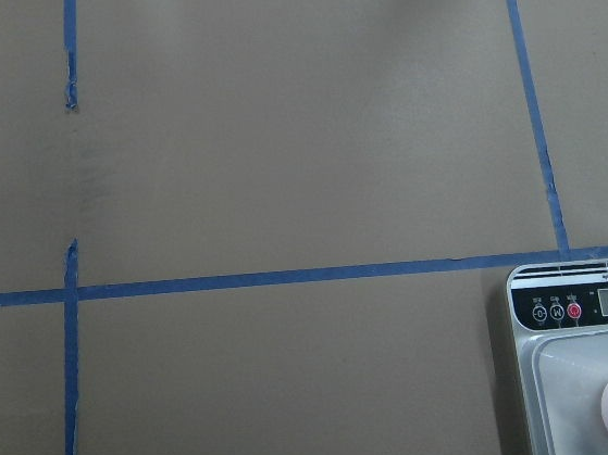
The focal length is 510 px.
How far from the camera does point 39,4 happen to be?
0.414 m

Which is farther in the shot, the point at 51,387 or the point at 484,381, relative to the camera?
the point at 484,381

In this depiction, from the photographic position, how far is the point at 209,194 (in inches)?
15.87

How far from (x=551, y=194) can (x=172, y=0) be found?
36.9 centimetres

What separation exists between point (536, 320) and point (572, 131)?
179 mm

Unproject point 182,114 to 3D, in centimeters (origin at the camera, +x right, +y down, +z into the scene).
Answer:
(-10.0, -9.3, 41.3)

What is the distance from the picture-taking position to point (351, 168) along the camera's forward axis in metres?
0.424

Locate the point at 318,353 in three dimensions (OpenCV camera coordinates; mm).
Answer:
(11, 97, 391)

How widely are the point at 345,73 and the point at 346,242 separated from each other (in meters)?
0.150

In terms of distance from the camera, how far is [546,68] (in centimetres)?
46.9

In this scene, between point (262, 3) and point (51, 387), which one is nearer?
point (51, 387)

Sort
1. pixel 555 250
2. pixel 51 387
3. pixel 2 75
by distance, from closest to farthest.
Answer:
1. pixel 51 387
2. pixel 2 75
3. pixel 555 250

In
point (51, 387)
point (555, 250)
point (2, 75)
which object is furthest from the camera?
point (555, 250)

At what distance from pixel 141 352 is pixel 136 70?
0.229 metres

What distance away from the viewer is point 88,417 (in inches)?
14.16

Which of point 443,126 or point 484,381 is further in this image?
point 443,126

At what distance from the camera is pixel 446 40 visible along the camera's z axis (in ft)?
1.511

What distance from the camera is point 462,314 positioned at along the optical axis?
0.413 m

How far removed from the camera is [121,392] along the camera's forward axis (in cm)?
36.6

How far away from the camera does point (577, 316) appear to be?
40.5 cm

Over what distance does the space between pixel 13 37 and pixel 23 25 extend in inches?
0.52

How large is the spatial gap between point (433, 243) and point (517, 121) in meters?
0.140

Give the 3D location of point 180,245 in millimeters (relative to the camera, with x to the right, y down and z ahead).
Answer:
(-97, 14, 392)
